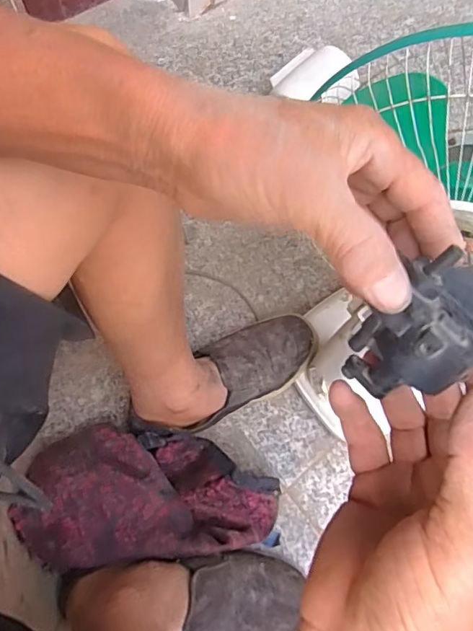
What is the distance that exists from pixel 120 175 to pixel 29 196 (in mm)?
97

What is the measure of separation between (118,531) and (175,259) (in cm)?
30.4

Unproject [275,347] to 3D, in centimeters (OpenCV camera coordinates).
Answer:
(5.0, 3.3, 62.5)

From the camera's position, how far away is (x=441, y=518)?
18.2 centimetres

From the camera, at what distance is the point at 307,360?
2.067 feet

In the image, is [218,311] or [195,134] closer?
[195,134]

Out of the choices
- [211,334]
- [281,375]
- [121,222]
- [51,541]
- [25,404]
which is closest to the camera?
[121,222]

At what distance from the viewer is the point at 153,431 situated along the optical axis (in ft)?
1.963

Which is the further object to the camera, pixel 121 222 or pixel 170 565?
pixel 170 565

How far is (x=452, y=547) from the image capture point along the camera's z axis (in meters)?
0.175

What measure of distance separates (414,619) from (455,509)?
37mm

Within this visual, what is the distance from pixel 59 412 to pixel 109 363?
8.6 cm

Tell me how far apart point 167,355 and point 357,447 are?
284 mm

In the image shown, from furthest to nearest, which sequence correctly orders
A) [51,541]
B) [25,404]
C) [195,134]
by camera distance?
[51,541], [25,404], [195,134]

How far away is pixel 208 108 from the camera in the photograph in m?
0.180

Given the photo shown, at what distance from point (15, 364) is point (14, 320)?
0.123 ft

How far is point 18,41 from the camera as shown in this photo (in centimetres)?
19.6

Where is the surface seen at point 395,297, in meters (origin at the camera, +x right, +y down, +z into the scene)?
(0.060, -0.008, 0.185)

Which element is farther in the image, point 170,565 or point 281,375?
point 281,375

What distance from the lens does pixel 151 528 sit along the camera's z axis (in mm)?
548

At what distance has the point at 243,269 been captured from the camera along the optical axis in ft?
2.408

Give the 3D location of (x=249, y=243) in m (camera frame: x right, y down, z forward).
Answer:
(0.020, -0.118, 0.746)

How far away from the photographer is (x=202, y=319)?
70.9 cm
